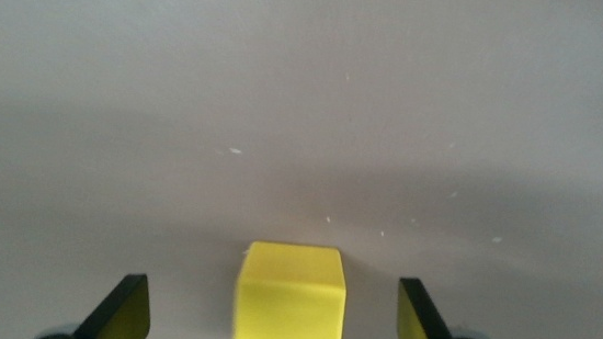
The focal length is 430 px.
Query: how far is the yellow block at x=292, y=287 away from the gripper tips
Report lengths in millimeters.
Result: 33 millimeters.
